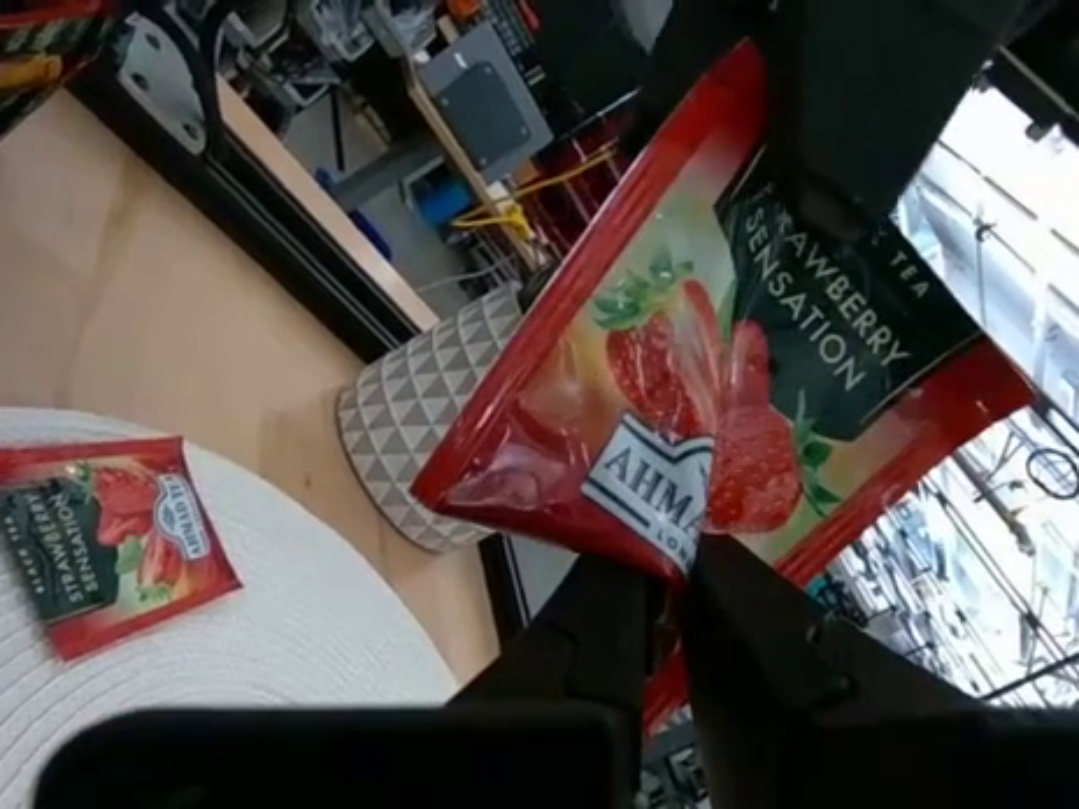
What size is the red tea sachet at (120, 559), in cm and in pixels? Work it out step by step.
True size ≈ 6.3 cm
Edge pixels: (74, 446), (148, 626)
Apparent size = √((148 − 74)² + (626 − 446)²) = 195 px
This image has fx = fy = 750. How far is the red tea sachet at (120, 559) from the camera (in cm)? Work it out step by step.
Distance from the camera = focal length × true size ÷ apparent size = 750 × 6.3 ÷ 195 = 24.2 cm
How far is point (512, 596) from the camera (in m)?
0.50
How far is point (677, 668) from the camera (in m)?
0.10
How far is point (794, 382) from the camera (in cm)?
11.0
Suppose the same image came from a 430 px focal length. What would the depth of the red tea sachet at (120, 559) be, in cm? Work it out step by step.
Distance from the camera = focal length × true size ÷ apparent size = 430 × 6.3 ÷ 195 = 13.9 cm
